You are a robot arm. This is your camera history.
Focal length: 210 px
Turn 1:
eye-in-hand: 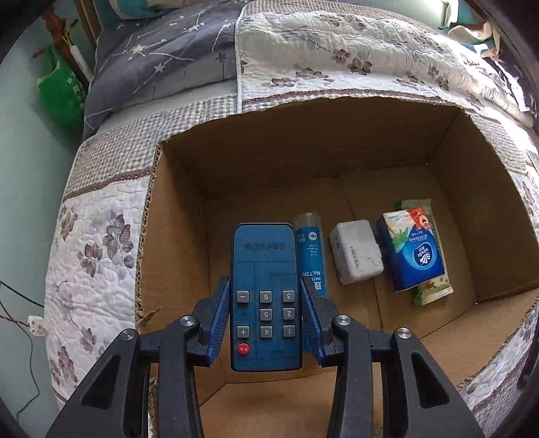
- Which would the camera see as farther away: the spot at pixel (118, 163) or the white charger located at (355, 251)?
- Looks like the spot at pixel (118, 163).
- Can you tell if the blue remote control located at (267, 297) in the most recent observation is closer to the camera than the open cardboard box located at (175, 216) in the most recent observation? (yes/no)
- Yes
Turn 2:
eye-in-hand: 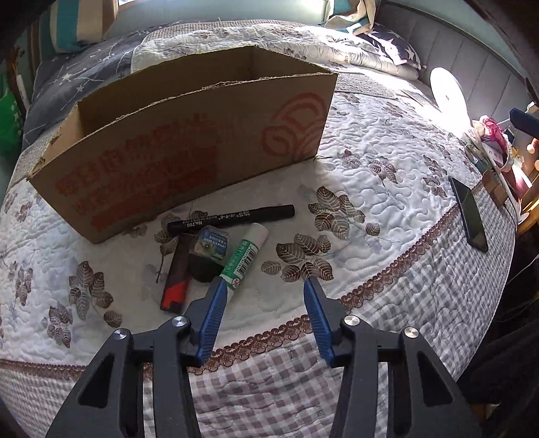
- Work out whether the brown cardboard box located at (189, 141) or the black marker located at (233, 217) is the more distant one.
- Farther: the black marker
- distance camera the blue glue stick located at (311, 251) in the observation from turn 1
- Looks like 17.5cm.
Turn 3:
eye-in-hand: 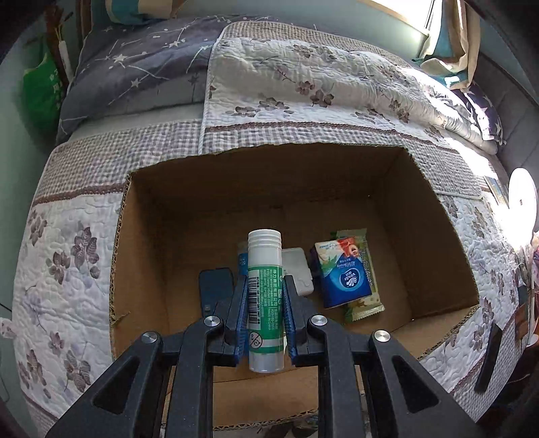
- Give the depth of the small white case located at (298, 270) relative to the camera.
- About 21.7cm.
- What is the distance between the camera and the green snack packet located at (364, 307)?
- Somewhere near 21.2cm.
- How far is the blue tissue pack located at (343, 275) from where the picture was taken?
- Roughly 20.0cm.
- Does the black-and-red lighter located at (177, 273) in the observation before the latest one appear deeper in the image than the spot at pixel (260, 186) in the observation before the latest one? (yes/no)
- No
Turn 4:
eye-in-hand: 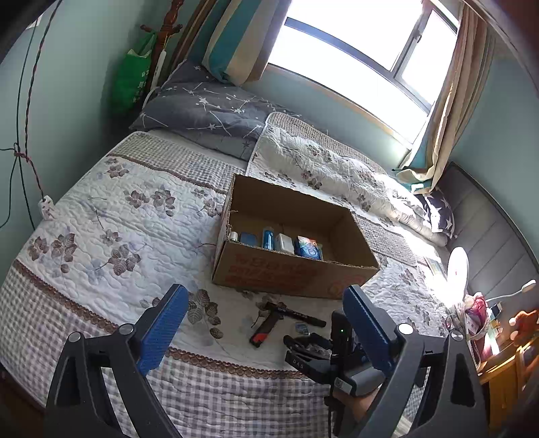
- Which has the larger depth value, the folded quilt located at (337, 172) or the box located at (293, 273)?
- Farther: the folded quilt
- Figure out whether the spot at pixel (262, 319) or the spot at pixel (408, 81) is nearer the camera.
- The closer one is the spot at pixel (262, 319).
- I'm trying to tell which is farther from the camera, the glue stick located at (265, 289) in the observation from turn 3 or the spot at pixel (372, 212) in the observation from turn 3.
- It would be the spot at pixel (372, 212) in the observation from turn 3.
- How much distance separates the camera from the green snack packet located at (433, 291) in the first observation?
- That's 15.2cm.
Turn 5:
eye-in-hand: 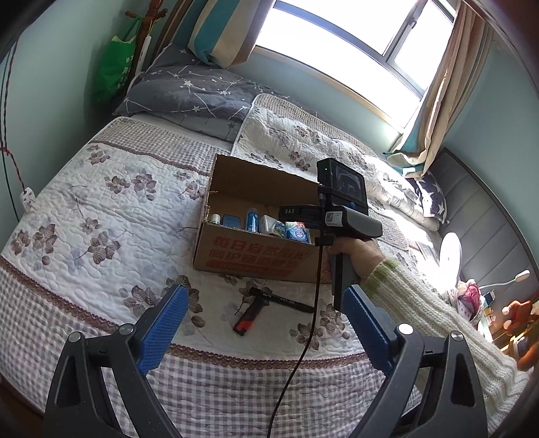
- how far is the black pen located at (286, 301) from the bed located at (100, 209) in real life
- About 41.3cm apart.
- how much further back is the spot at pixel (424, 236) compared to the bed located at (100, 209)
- Roughly 63.0cm farther from the camera.
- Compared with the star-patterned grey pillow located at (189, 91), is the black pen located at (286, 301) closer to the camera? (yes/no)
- Yes
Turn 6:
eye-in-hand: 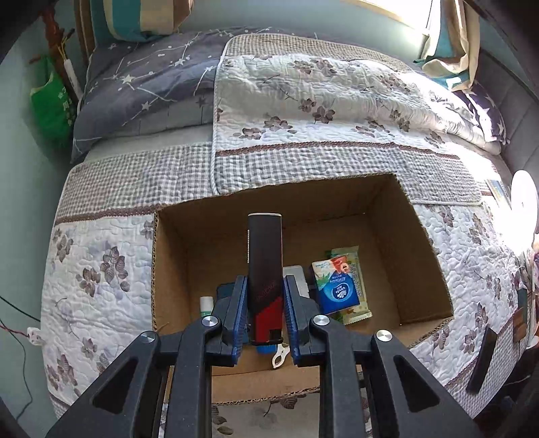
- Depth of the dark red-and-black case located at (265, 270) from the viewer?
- Approximately 10.9cm.
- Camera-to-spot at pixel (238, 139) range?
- Approximately 43.6cm.
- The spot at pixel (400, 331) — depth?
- About 22.4cm from the camera.
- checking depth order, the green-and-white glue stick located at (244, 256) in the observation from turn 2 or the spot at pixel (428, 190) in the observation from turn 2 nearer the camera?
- The green-and-white glue stick located at (244, 256) in the observation from turn 2 is closest.
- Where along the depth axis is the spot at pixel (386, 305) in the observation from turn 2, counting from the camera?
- Roughly 16.7cm from the viewpoint.
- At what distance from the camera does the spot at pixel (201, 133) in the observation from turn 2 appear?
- It's roughly 16.2cm from the lens.
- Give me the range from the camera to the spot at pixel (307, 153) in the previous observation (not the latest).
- 79.5cm or so.
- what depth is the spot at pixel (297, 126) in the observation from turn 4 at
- Maybe 100.3cm.
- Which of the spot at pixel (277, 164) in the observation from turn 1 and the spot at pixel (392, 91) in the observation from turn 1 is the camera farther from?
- The spot at pixel (392, 91) in the observation from turn 1, I'd say.
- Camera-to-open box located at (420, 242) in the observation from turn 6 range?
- 21.1cm, roughly.
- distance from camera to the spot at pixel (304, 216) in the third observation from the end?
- Approximately 54.5cm.
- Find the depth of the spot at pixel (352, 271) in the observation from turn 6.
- Somewhere near 28.2cm.
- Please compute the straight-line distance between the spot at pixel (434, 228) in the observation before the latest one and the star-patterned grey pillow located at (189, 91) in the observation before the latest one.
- They're about 157.5cm apart.
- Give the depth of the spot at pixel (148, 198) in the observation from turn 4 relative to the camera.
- 44.1cm.
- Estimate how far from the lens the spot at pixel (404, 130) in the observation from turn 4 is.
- Approximately 118.9cm.
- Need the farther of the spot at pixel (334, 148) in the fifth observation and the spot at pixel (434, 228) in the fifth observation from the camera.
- The spot at pixel (434, 228) in the fifth observation is further.
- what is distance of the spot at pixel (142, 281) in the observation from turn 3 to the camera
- The camera is 16.4cm from the spot at pixel (142, 281) in the observation from turn 3.
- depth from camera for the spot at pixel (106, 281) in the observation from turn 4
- Approximately 27.1cm.
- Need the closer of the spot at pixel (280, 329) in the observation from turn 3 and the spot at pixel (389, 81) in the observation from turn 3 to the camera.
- That's the spot at pixel (280, 329) in the observation from turn 3.
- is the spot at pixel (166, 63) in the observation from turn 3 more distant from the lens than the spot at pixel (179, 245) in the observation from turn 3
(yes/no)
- Yes
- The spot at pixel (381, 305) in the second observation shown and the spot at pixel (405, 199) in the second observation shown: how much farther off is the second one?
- The spot at pixel (405, 199) in the second observation shown is farther by 7.9cm.
